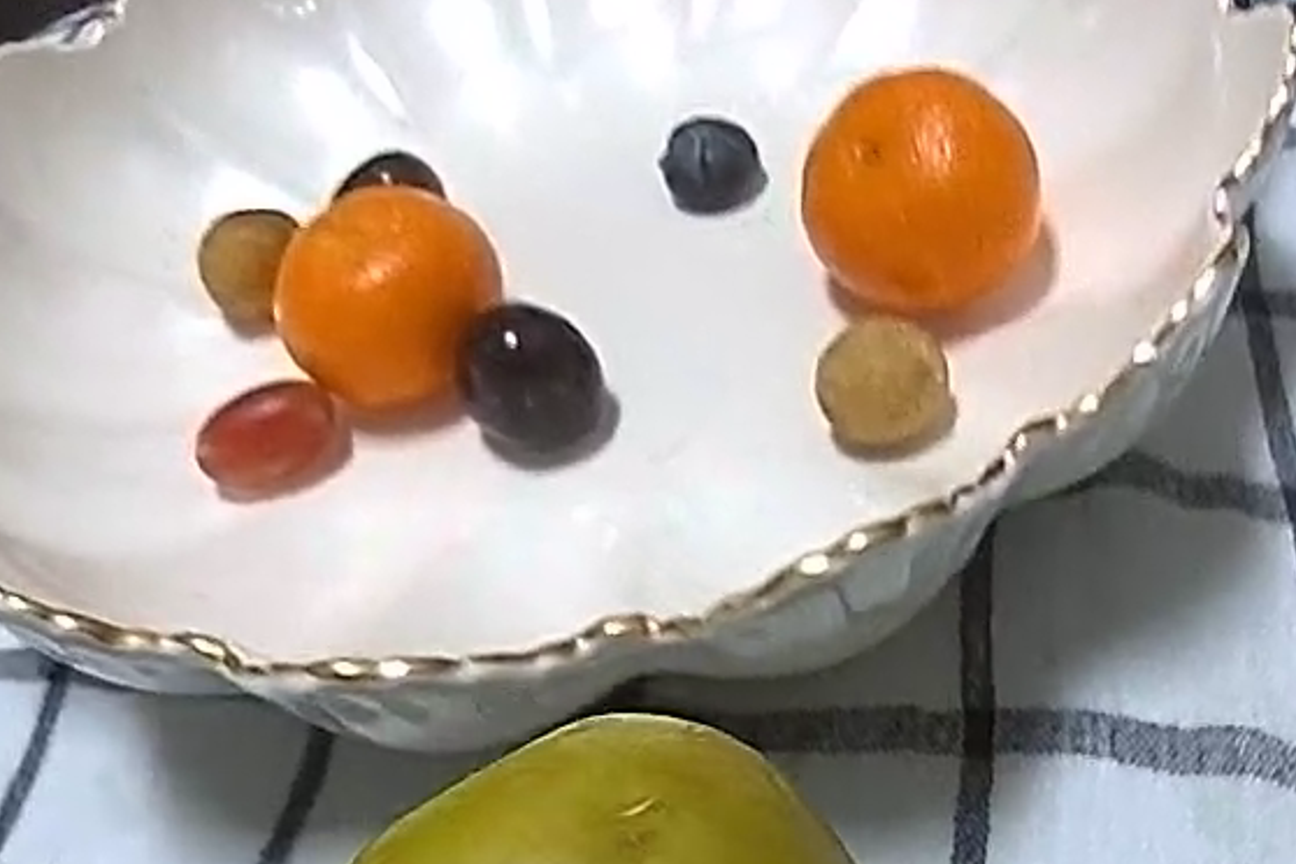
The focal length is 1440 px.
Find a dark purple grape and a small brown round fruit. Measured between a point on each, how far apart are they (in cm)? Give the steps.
Dark purple grape: at (530, 379), depth ≈ 25.5 cm
Small brown round fruit: at (879, 379), depth ≈ 23.6 cm
Difference in the image plane ≈ 5.9 cm
Depth difference = 25.5 − 23.6 = 1.9 cm
Distance = √(difference in the image plane² + depth difference²) = √(5.9² + 1.9²) = 6.2 cm
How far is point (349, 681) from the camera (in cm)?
16.7
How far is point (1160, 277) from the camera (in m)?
0.21
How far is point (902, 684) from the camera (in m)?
0.23
